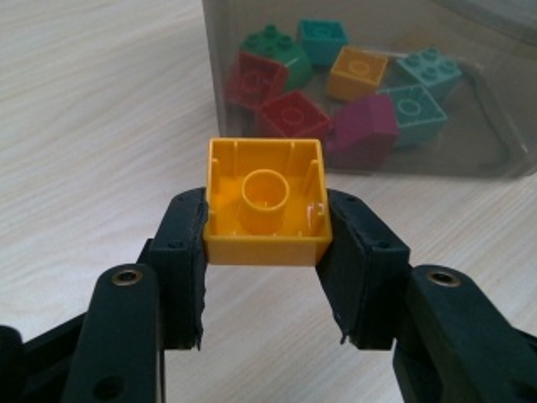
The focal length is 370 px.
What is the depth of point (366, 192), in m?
0.217
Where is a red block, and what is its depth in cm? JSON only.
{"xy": [289, 120], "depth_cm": 18.8}
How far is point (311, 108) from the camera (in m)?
0.178
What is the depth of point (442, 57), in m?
0.145
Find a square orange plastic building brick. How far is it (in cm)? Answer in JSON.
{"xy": [269, 229], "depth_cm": 10.4}
